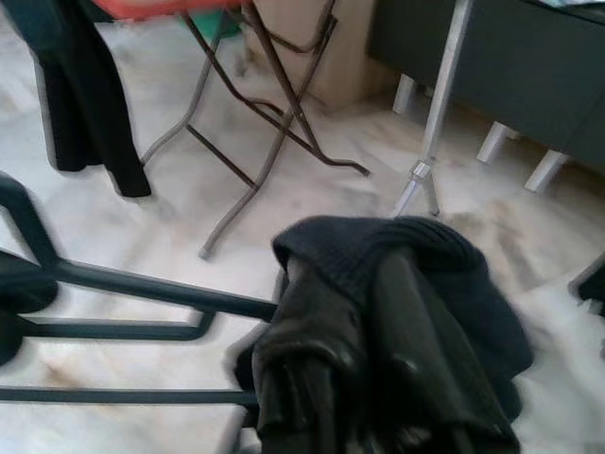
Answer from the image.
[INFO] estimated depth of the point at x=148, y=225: 1105 millimetres
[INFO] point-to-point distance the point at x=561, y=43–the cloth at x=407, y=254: 1198 millimetres
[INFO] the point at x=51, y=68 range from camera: 542 millimetres
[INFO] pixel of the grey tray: grey tray not found
